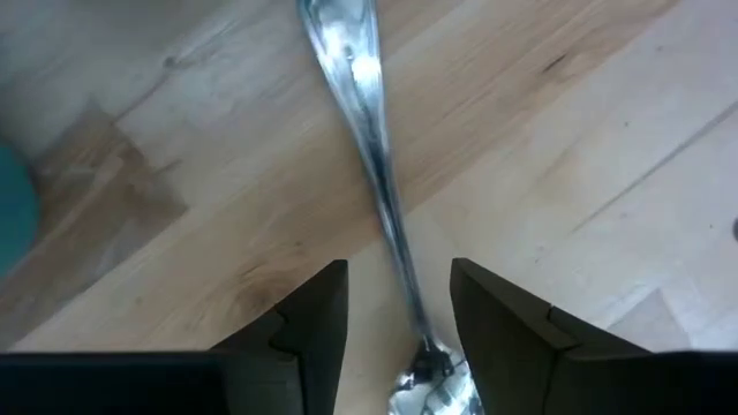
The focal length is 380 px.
How far would my fingertips travel in a straight line to get to the metal spoon at <369, 151> (mm)? Tell me briefly.
I estimate 41 millimeters.

